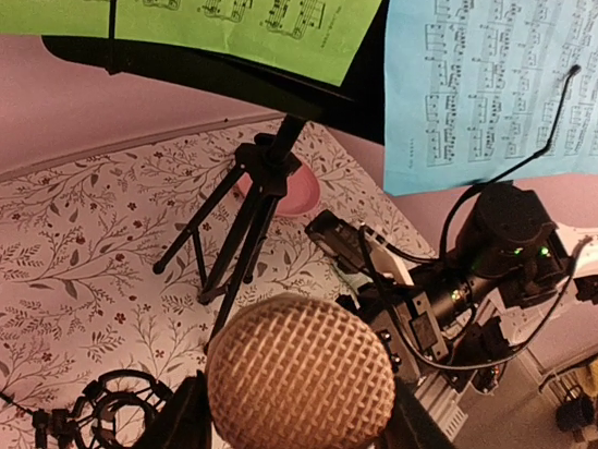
**How far does the spot at <279, 387> lie from the point of view of this shot in m? Tell me briefly.**
The camera is separated from the spot at <279, 387> by 0.071 m.

**How far does the spot at <243, 304> lie from the point of view of this shot in m? Tell me briefly.**
The camera is separated from the spot at <243, 304> by 0.602 m.

**How far does the spot at <354, 427> lie from the point of view of this shot in m? Tell me briefly.**
The camera is separated from the spot at <354, 427> by 0.073 m.

**How far does the spot at <252, 384> lie from the point of view of this shot in m? Tell me briefly.**
The camera is separated from the spot at <252, 384> by 0.071 m.

